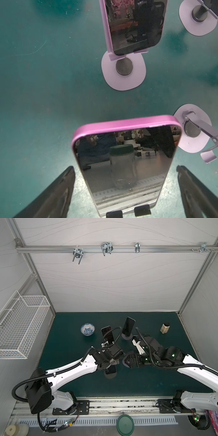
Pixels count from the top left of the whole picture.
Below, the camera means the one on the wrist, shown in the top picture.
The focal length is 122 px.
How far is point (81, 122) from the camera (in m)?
0.218
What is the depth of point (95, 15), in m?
0.239
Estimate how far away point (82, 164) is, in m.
0.082
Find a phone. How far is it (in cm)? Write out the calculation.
Location: (125, 164)
Endpoints: (81, 171), (171, 161)
Size in the image = sqrt((171 - 81)**2 + (171 - 161)**2) = 91 px
Actual size ~ 6.9 cm
Depth = focal length * actual size / size in the image = 122 * 6.9 / 91 = 9.3 cm
